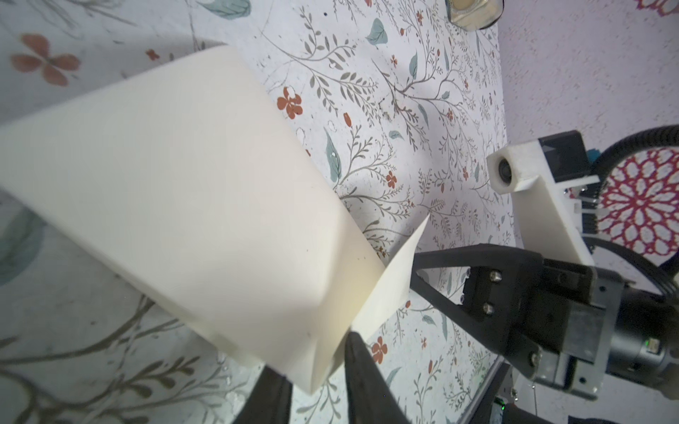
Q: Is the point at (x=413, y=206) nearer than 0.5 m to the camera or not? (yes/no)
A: Yes
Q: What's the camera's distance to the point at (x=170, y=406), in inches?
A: 3.6 in
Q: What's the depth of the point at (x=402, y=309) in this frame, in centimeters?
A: 19.9 cm
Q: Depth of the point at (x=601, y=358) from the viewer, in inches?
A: 4.8 in
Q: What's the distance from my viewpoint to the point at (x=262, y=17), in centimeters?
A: 12.7 cm
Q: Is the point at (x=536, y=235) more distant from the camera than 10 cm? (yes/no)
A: Yes
